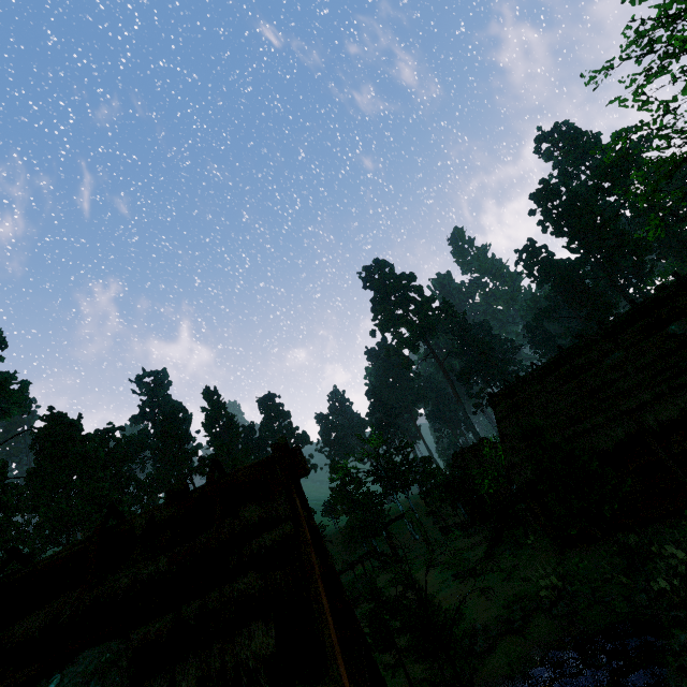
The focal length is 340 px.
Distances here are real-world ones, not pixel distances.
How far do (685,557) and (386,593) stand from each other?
18429 millimetres

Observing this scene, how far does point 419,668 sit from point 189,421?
5958 centimetres

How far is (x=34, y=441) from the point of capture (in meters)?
44.3

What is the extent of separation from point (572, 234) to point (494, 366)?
2763 centimetres

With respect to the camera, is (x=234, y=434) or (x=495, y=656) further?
(x=234, y=434)

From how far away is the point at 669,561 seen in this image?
438 inches

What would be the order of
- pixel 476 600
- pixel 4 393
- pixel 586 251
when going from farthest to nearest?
pixel 586 251
pixel 4 393
pixel 476 600

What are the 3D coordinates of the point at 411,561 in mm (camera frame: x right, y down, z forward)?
(5935, 19019, 29906)

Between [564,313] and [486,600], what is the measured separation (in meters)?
74.8

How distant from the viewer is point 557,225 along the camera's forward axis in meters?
65.6

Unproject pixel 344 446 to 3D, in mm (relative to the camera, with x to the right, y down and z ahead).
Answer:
(120, 22924, 76812)

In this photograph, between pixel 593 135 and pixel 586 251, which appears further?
pixel 593 135

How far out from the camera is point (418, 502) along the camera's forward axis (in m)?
62.5

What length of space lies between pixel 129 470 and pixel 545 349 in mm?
86227

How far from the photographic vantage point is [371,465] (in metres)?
45.8

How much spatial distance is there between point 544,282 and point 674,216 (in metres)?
21.7

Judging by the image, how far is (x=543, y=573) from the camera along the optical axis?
1405 cm

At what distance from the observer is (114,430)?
54469 mm

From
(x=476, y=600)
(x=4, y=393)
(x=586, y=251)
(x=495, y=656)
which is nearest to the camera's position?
(x=495, y=656)

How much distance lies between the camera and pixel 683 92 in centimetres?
941

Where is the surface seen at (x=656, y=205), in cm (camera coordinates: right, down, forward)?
(5201, -2293, 5709)

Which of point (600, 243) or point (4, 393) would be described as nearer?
point (4, 393)

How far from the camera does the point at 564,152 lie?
2822 inches
